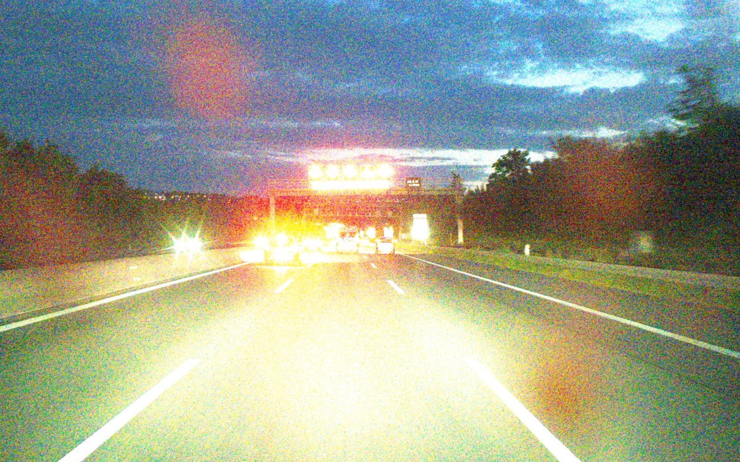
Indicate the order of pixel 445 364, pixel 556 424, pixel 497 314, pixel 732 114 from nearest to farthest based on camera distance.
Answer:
pixel 556 424, pixel 445 364, pixel 497 314, pixel 732 114

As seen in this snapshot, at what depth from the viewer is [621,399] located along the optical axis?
7.36 meters

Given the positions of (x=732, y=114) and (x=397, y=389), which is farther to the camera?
(x=732, y=114)

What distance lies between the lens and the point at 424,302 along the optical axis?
17.9 m

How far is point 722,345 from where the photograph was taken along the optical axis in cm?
1139

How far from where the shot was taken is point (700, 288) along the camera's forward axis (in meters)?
20.6

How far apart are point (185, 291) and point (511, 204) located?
148ft

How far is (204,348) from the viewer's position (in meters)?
10.2

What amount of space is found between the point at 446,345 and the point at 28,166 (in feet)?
224

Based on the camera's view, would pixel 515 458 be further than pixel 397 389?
No

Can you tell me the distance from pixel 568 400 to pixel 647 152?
3216 centimetres

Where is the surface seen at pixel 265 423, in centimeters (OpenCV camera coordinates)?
(-85, 149, 616)

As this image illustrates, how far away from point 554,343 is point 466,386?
3.68 meters

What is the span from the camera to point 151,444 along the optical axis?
550cm

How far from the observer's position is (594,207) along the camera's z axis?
137 feet

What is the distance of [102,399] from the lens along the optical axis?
6.99 m

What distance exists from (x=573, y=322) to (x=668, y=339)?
2419 millimetres

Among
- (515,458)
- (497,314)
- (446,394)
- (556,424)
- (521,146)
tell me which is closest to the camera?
(515,458)

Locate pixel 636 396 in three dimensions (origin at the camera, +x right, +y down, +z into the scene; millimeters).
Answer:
(2609, 1552, 7458)

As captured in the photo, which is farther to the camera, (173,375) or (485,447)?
(173,375)

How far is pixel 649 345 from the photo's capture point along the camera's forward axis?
11.2 m

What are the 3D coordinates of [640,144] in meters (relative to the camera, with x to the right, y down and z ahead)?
(13.72, -4.19, 38.70)

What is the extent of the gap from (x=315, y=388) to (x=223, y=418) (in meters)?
1.42
